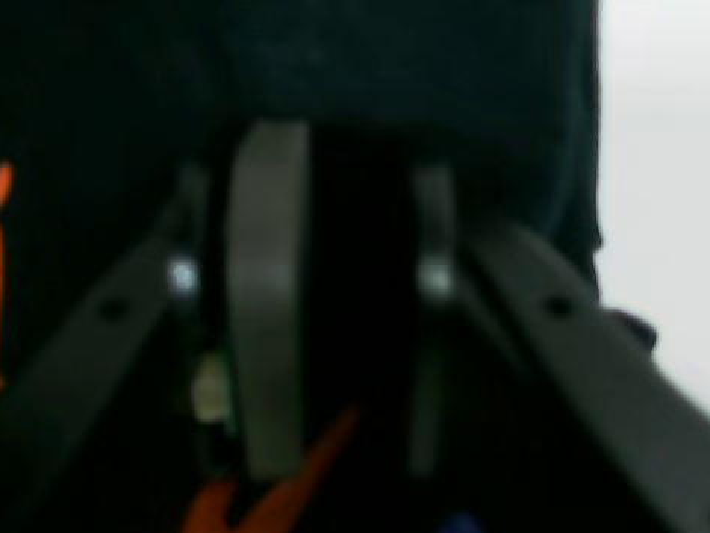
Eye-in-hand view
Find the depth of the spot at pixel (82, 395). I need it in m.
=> 0.073 m
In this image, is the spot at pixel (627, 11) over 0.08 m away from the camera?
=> yes
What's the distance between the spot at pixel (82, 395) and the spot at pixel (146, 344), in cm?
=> 1.0 cm
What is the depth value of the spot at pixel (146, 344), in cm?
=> 8.1 cm
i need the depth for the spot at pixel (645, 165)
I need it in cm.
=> 14.8 cm
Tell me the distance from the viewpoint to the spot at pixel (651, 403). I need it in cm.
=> 7.1 cm
